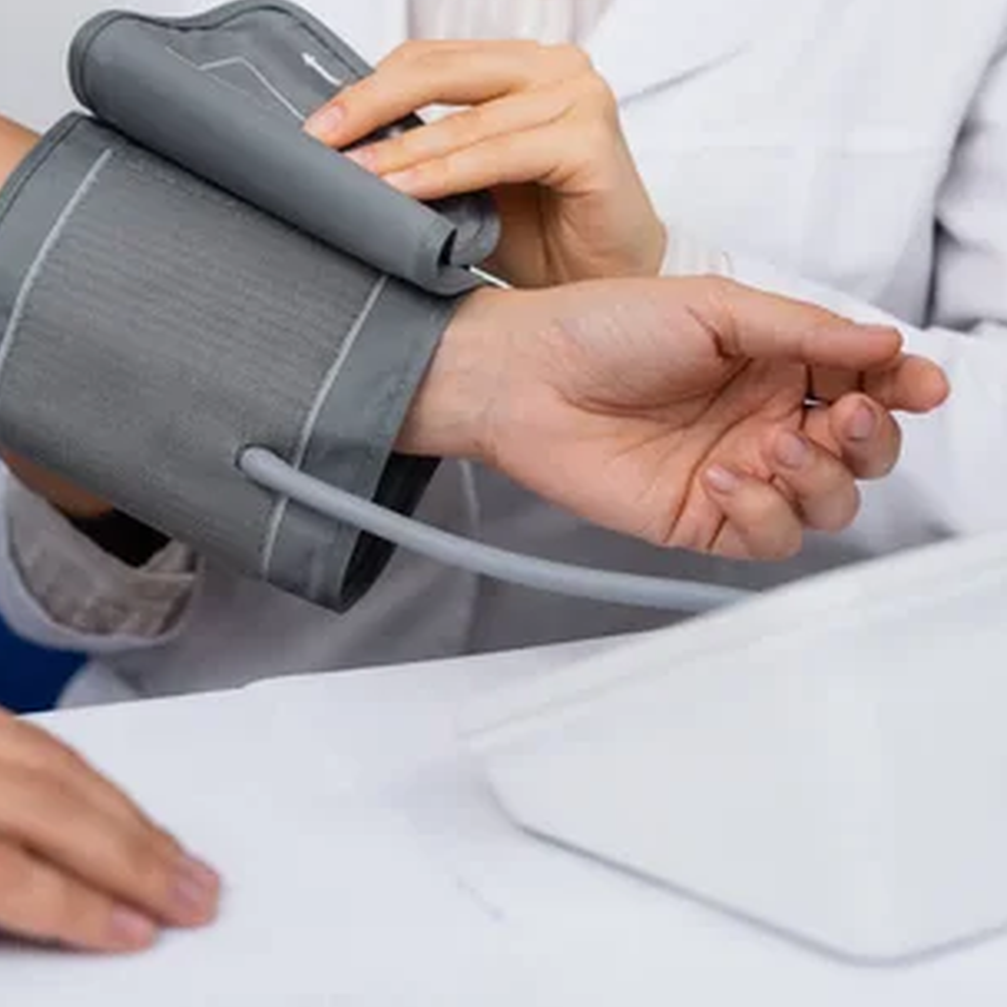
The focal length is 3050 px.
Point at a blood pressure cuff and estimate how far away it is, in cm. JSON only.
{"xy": [207, 299], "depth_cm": 102.9}
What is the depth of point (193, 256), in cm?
103.2
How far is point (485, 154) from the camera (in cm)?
106.3
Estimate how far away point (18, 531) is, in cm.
136.2
